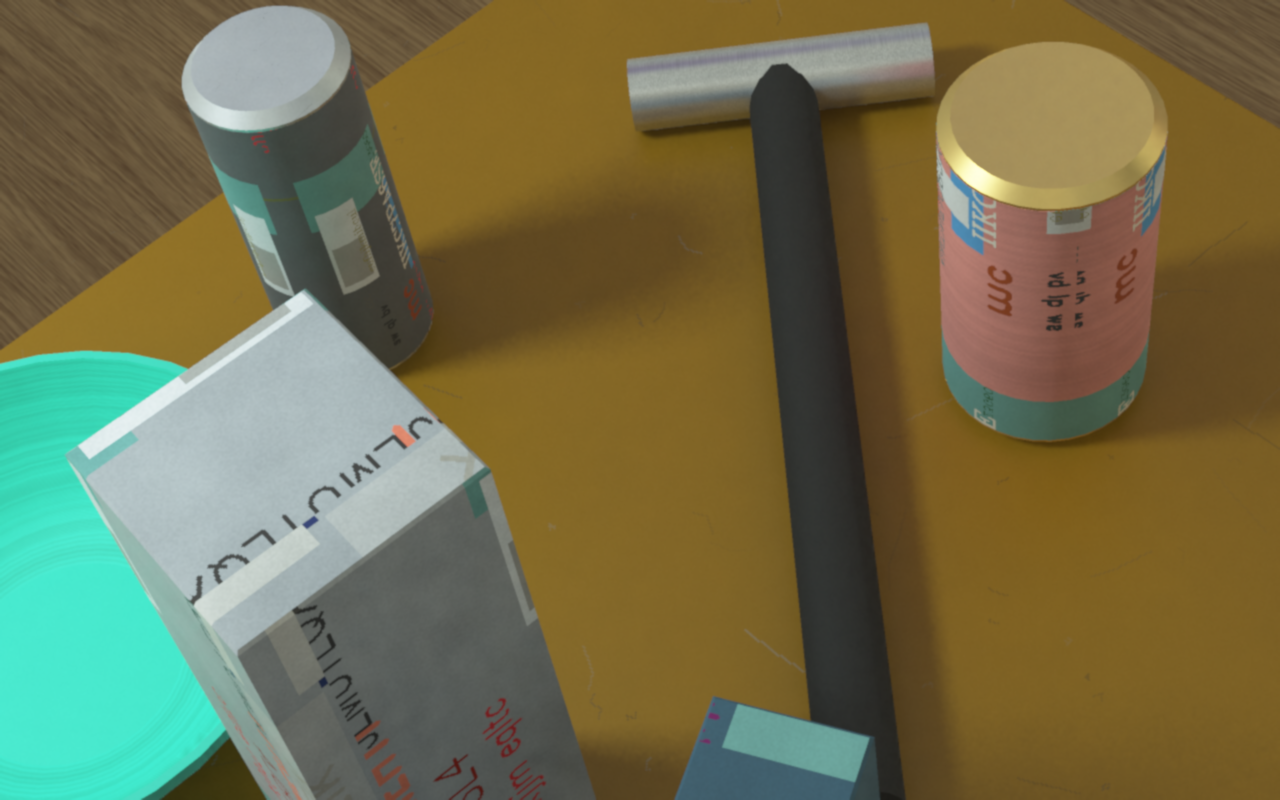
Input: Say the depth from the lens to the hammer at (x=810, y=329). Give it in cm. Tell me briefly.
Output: 72.4cm, roughly.
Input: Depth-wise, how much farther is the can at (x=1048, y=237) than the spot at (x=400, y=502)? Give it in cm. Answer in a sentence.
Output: The gap is 16.5cm.
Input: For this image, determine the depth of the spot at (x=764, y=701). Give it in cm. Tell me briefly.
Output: About 67.3cm from the camera.
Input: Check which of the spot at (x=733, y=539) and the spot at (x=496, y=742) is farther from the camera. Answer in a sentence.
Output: The spot at (x=733, y=539) is the farther one.
